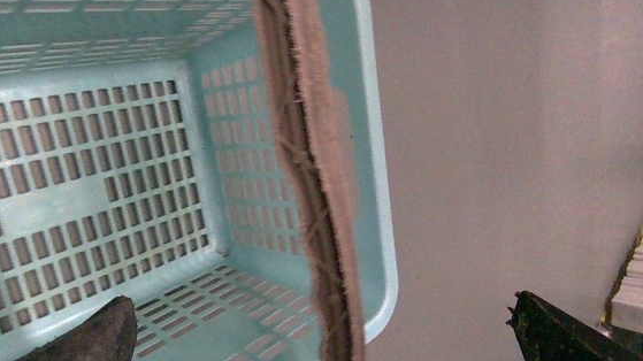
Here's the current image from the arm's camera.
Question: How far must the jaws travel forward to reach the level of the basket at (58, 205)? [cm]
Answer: It's 24.9 centimetres.

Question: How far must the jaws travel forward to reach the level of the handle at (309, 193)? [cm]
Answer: It's 3.4 centimetres.

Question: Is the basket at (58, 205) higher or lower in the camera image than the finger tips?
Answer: In the camera image, the basket at (58, 205) appears higher than the finger tips.

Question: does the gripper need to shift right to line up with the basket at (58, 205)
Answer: no

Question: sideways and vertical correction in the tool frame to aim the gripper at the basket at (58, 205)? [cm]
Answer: Shift 18.5 centimetres to the left and 11.3 centimetres down.

